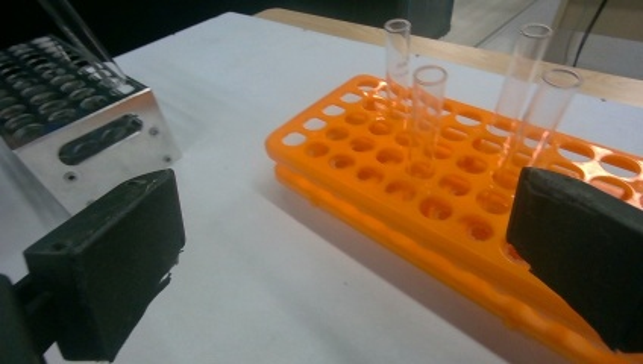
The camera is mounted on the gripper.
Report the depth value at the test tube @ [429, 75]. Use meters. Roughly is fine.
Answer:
Looks like 0.15 m.
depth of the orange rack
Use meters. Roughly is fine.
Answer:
0.18 m.
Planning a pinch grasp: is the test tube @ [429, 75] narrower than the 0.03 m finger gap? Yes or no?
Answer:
Yes
